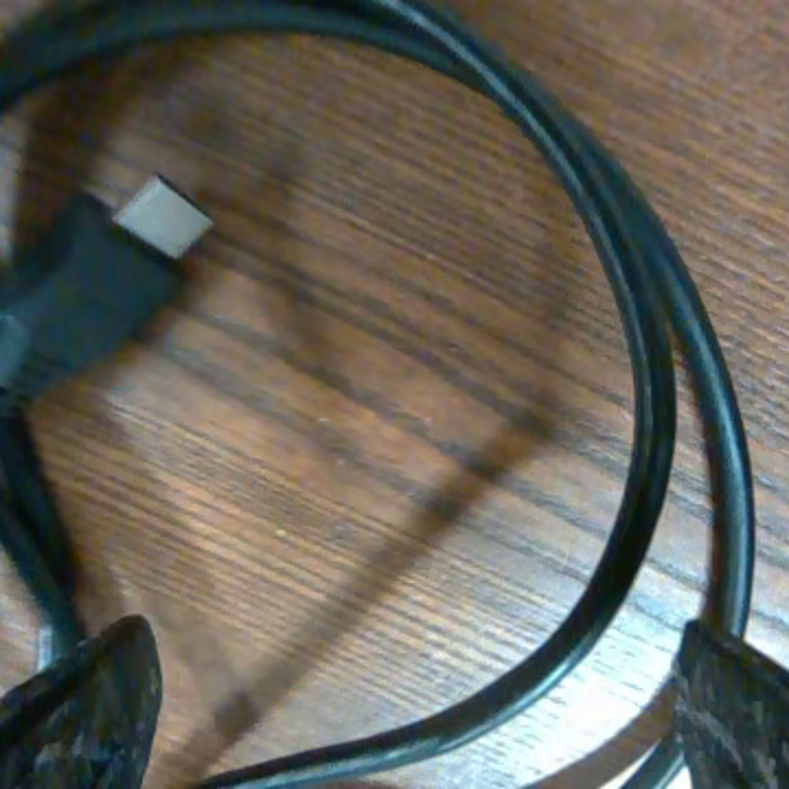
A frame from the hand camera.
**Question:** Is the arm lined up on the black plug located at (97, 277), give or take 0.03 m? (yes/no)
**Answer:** no

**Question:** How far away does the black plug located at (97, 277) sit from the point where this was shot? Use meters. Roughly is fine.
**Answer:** 0.11

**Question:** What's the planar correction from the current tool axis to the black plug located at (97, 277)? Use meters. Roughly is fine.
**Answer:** 0.05 to the left, then 0.04 up

